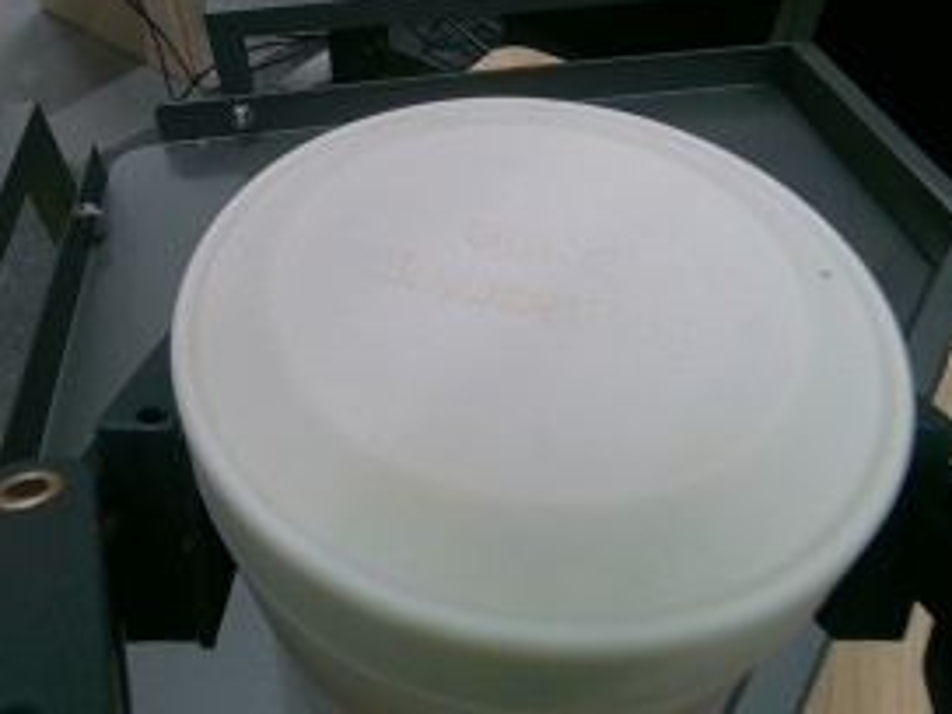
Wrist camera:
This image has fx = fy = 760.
Prompt: Tell me how far into the scene the white lid at x=544, y=390 sits, measured from the camera. (in cm) Digits only.
Response: 7.1

Prompt: What does the white lid at x=544, y=390 measure across, in cm? Digits only.
Response: 7.1

